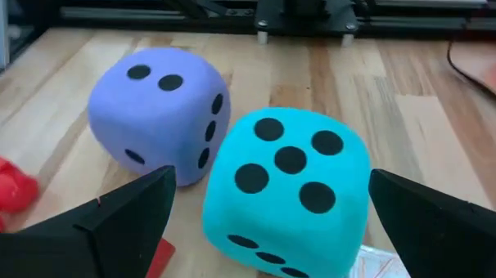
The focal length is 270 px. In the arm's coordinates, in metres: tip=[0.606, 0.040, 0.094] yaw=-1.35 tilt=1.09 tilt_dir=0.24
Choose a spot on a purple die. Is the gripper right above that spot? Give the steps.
Purple die: pixel (154, 111)
Going straight down, the gripper lands at: (268, 254)
Offset right in the picture ≈ -0.070 m
Offset up in the picture ≈ 0.061 m
Picture right, in the arm's axes = (cos(yaw), sin(yaw)) = (cos(-1.35), sin(-1.35)) = (0.219, -0.976)
Picture up, in the arm's axes = (-sin(yaw), cos(yaw)) = (0.976, 0.219)
Move = offset right · picture right + offset up · picture up = -0.070 · (0.219, -0.976) + 0.061 · (0.976, 0.219) = (0.044, 0.082) m
Goal = tip + move = (0.606, 0.040) + (0.044, 0.082) = (0.650, 0.122) m
Length of the move = √(0.044² + 0.082²) = 0.093 m
Lined up (within 0.02 m)? 0.093 ≥ 0.02, so no
